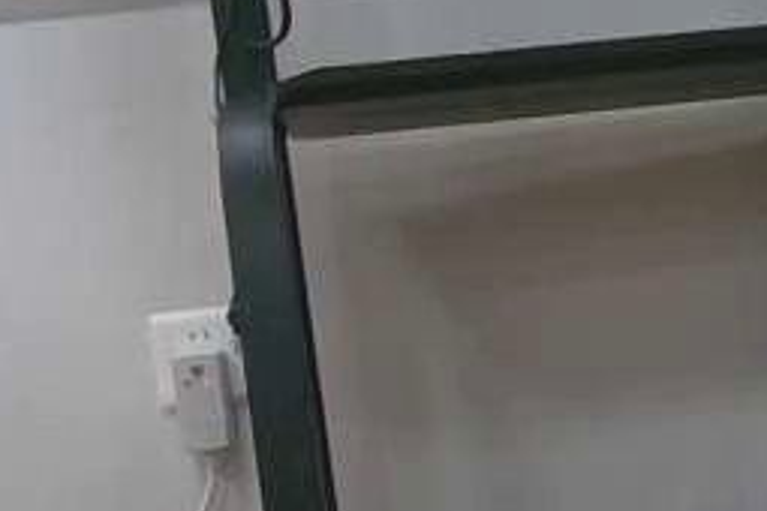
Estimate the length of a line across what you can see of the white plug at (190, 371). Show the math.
Real span ≈ 12.2 cm
Edge pixels: (190, 311), (190, 449)
Span in the image = 449 - 311 = 138 px
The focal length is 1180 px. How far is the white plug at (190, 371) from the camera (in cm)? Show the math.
Distance from the camera = focal length · real span / span in the image = 1180 · 12.2 / 138 = 104.3 cm
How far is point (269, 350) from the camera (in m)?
0.772
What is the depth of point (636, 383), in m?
1.092
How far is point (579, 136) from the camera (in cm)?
104.8
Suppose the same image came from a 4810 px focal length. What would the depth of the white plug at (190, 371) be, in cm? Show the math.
Distance from the camera = focal length · real span / span in the image = 4810 · 12.2 / 138 = 425.2 cm
